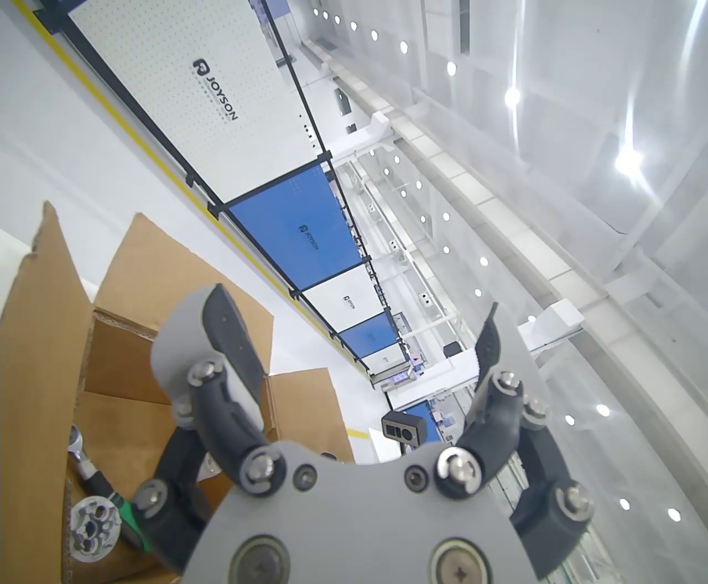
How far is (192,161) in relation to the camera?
198.0 cm

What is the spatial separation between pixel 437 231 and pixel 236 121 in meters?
6.28

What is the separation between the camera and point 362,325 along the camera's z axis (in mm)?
4467

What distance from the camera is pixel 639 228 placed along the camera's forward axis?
3480 mm

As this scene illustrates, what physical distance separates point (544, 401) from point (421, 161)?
25.129 ft

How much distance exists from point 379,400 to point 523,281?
3926 mm

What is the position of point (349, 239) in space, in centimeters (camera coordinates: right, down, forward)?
(-12.6, -59.5, 302.7)

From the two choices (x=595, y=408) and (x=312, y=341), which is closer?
(x=312, y=341)

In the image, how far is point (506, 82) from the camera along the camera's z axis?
4.27 metres

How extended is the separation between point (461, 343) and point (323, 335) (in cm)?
409.3

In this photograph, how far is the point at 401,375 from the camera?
633.4 centimetres

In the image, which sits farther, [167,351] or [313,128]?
[313,128]

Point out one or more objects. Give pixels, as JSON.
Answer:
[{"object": "box wall", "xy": [56, 310]}]

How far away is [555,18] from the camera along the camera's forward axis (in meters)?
3.12

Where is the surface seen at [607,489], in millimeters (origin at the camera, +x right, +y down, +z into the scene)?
(4892, 3951, 4730)

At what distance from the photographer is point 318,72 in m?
7.45

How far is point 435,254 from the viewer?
24.924 ft

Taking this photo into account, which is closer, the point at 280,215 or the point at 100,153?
the point at 100,153
